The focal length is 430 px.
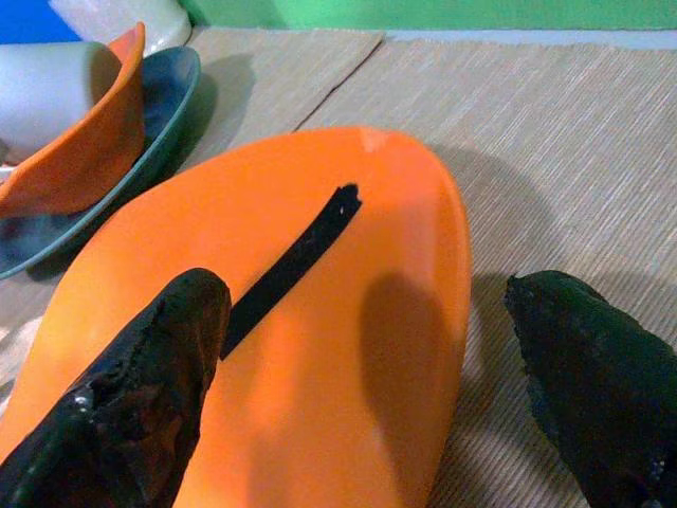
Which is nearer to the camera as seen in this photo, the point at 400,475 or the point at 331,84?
the point at 400,475

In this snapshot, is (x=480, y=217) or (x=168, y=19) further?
(x=168, y=19)

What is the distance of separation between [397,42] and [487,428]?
0.702 feet

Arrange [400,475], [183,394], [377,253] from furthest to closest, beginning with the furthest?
[377,253]
[400,475]
[183,394]

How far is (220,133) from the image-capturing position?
0.28 meters

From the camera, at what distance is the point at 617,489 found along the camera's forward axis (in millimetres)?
65

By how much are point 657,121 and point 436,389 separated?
0.378ft

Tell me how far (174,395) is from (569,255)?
112 mm

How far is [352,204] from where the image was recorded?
152mm

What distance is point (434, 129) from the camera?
18.8 cm

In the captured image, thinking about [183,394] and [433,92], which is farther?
[433,92]

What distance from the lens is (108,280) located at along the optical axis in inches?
8.47

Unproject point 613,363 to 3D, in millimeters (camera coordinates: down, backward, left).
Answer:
(17, -66, -42)

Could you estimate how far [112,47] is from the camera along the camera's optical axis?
1.020ft

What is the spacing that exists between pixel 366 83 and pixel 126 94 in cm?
15.2

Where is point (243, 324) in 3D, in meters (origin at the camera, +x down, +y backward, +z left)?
(0.024, -0.144, 0.031)

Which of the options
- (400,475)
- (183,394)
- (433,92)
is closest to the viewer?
(183,394)

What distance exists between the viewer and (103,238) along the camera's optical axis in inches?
9.13

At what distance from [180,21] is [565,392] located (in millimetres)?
495

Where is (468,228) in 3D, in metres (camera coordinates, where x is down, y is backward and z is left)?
(-0.007, -0.126, -0.038)

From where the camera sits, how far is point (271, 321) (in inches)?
5.54

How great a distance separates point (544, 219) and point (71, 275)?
228 millimetres

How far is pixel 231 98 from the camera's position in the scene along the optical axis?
0.31m
